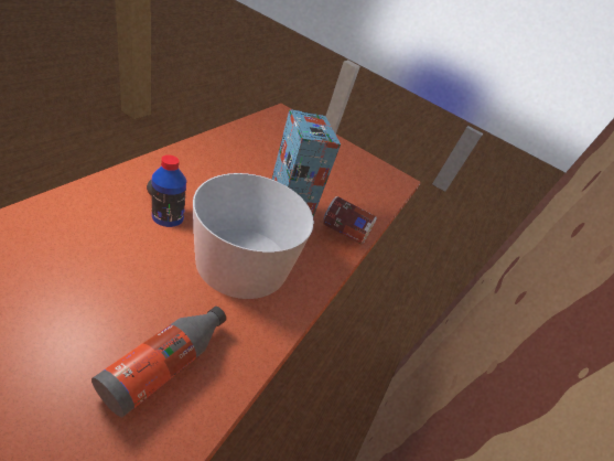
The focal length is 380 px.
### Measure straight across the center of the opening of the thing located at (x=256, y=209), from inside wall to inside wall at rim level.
0.20 metres.

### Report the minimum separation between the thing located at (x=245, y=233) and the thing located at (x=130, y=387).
0.06 metres.

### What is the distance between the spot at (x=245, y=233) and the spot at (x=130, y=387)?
0.40 metres.

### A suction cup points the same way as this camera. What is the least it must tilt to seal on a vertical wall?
38°.

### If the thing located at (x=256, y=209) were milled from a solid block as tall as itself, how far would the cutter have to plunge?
0.13 metres.

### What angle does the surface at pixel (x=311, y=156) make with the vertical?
0°.

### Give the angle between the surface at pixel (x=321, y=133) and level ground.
0°.

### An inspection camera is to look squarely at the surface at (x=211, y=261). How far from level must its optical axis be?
6°.

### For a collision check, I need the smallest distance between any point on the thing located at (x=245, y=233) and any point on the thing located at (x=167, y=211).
0.05 metres.

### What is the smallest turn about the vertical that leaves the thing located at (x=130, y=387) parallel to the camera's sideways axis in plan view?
53°.

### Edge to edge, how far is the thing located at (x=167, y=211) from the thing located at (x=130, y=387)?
0.24 metres.

